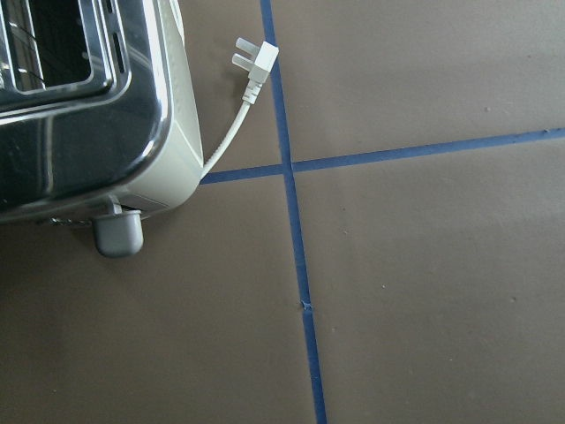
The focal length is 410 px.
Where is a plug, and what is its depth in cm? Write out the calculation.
Position in the image: (259, 62)
Endpoints: (232, 62), (267, 76)
Span in the image = sqrt((267 - 232)^2 + (76 - 62)^2) = 38 px
True span ≈ 3.4 cm
Distance = focal length * true span / span in the image = 410 * 3.4 / 38 = 36.7 cm
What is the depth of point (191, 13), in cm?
38.9
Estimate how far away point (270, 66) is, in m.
0.364
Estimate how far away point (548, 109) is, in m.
0.415
